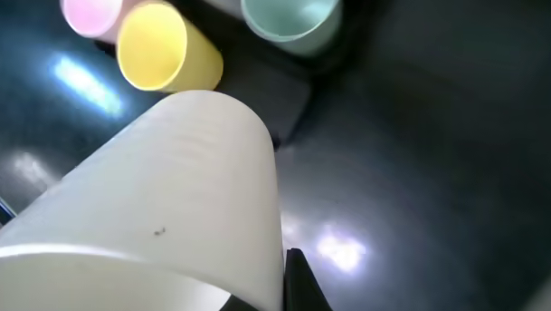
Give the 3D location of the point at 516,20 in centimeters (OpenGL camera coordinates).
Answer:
(20.4, 11.4, -24.9)

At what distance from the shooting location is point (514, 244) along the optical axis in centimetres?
25.2

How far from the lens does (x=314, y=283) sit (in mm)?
74

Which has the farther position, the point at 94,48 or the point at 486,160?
the point at 94,48

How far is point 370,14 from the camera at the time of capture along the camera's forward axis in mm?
283

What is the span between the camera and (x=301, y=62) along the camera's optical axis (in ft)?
1.002

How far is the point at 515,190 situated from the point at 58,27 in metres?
0.565

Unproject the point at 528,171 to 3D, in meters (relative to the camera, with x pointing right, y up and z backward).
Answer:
(0.216, -0.014, -0.249)

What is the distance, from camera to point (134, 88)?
368mm

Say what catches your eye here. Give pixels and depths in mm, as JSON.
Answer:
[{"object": "pink cup", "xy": [90, 9], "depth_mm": 282}]

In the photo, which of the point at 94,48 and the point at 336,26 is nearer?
the point at 336,26

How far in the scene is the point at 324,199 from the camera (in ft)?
0.989

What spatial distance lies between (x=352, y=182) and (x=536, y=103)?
16.6 centimetres

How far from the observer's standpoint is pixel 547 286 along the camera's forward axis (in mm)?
245

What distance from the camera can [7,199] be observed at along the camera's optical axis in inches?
17.30

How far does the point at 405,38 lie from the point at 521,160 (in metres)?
0.147

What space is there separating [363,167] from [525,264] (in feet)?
0.514
